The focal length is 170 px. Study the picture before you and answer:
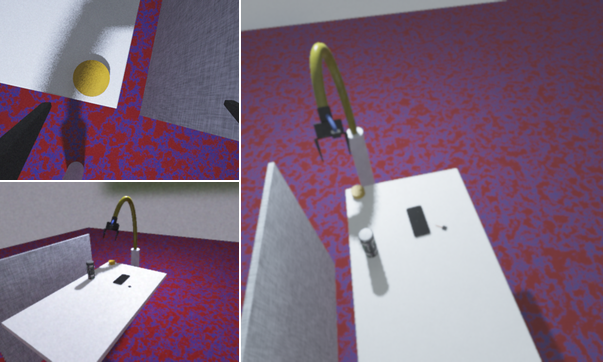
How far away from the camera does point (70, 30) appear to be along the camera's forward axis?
30.3cm

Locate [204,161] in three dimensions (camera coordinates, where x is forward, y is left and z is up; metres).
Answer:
(1.035, -0.529, -0.443)

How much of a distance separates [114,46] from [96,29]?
46 mm

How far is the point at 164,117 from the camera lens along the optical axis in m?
0.641

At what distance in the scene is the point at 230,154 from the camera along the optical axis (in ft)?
3.483

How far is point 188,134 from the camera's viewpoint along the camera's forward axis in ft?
3.399

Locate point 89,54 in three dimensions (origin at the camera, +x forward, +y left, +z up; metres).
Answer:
(0.304, 0.055, 0.066)

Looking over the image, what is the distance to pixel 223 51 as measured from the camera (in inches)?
15.36

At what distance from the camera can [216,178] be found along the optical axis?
1.036m

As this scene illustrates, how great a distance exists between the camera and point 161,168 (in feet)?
3.266

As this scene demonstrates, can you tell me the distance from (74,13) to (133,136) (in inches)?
32.24

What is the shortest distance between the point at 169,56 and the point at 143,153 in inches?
23.16

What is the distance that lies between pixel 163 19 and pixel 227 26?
0.608 metres

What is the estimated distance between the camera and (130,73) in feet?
3.350

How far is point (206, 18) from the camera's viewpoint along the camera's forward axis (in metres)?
0.497

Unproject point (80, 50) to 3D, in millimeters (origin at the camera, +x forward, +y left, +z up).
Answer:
(303, 71, 73)

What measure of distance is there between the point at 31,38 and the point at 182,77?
0.467 meters

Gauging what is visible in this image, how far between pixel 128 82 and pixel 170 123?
359 millimetres
